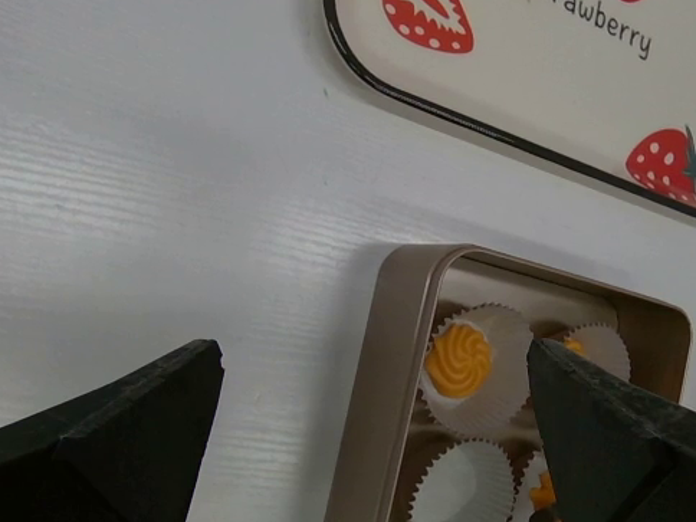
Q: In this image, which is closer: the surface at (465, 46) or the surface at (120, 35)?
A: the surface at (120, 35)
Q: Range to the surface at (48, 130)?
A: 243 mm
Q: Is the distance from the camera to the surface at (531, 108) greater than the distance to the surface at (213, 140)? (Y/N)
A: Y
Q: the depth at the surface at (38, 94)?
A: 242 mm
Q: distance from camera to the surface at (252, 153)?
A: 274 mm
